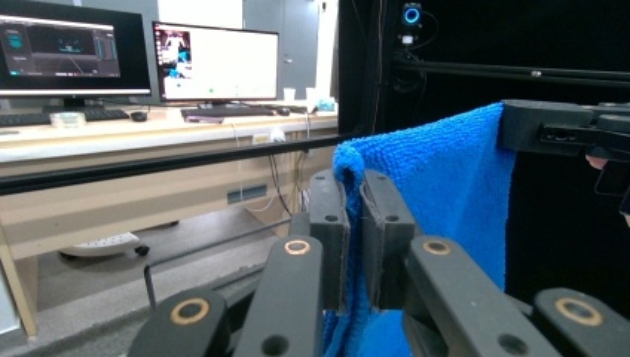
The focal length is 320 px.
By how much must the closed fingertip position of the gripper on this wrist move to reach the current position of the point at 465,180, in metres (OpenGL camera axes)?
(0.066, 0.006, -0.048)

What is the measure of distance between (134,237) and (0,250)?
0.615 m

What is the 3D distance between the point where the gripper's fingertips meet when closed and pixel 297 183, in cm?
164.2

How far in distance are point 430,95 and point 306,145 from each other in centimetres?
59.3

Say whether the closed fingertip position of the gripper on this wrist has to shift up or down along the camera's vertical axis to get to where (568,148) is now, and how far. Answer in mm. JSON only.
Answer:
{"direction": "up", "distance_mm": 23}

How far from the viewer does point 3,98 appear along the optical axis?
127.3 centimetres

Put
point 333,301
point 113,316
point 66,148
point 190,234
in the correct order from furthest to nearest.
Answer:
point 190,234 → point 113,316 → point 66,148 → point 333,301

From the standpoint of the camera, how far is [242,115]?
5.249ft

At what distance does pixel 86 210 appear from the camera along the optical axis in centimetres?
120.3

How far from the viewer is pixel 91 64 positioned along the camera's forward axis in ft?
4.514

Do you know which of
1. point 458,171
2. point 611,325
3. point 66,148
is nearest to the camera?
point 611,325

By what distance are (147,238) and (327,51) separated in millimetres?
3503

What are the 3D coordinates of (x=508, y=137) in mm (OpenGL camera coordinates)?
(104, 22, -172)

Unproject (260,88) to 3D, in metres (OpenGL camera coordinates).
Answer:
(-0.307, 0.507, -1.813)

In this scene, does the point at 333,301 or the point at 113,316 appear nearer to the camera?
the point at 333,301

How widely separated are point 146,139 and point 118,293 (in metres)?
0.745

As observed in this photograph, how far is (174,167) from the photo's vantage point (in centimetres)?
100.1

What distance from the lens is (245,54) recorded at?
170.2 cm

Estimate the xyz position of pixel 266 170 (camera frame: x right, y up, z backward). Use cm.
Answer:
(-24.4, 4.2, -161.9)

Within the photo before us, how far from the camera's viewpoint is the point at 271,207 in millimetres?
1906

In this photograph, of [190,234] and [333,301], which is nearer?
[333,301]

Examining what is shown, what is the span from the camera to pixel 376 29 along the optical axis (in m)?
1.318

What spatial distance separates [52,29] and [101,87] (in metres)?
0.257

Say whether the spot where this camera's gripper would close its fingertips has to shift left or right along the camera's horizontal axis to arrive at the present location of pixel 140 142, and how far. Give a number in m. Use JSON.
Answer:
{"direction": "left", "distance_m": 0.658}

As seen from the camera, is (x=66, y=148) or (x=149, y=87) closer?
(x=66, y=148)

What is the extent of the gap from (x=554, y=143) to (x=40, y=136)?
1377mm

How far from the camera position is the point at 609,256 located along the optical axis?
3.246 ft
